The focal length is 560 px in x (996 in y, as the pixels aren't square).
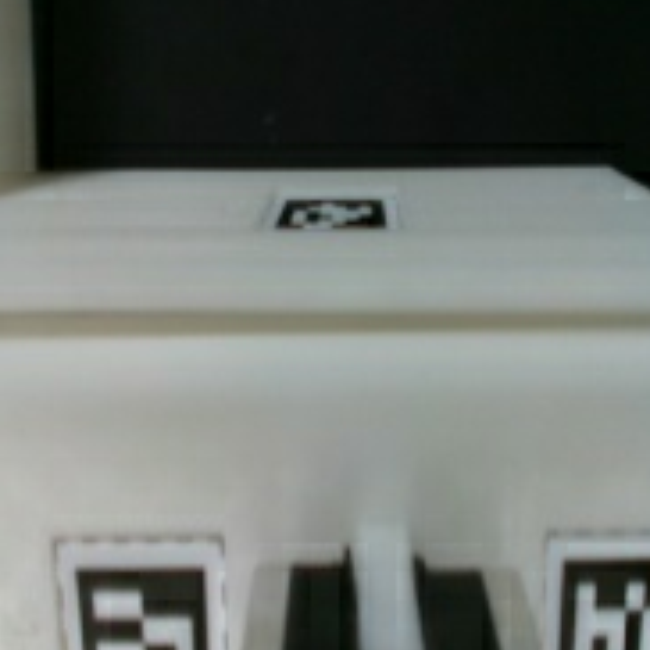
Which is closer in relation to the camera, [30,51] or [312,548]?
[312,548]

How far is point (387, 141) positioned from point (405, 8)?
0.017 m

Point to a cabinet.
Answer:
(333, 308)

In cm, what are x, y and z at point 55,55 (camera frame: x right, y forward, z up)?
(-6.3, 13.4, 3.6)

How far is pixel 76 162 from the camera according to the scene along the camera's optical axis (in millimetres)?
138

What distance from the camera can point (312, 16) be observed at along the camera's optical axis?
129 millimetres

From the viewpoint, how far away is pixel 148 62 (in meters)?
0.133

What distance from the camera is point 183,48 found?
132 mm

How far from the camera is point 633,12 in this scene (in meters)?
0.125

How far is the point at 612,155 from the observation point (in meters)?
0.130

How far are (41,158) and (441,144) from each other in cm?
9.6

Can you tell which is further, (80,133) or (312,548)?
(80,133)

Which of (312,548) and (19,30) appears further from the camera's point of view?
(19,30)

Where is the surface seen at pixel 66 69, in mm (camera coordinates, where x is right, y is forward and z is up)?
(-61, 134, 34)

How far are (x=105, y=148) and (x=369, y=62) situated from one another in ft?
0.210

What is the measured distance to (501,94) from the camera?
0.424 feet

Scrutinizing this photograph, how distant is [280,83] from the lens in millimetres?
132
